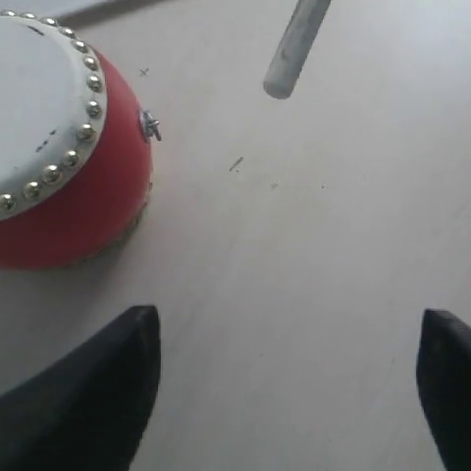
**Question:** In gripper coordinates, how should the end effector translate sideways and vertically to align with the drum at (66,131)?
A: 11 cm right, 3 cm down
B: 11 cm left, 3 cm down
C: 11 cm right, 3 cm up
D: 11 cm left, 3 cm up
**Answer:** D

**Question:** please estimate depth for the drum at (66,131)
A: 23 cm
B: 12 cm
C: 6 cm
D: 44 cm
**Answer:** A

